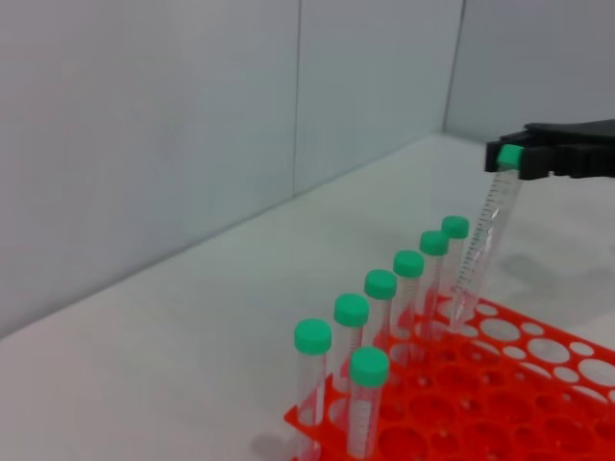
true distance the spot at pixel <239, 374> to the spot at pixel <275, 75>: 34.2 cm.
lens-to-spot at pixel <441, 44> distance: 91.9 cm.
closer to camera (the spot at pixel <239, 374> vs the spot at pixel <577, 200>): The spot at pixel <239, 374>.
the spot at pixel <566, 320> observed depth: 55.7 cm.
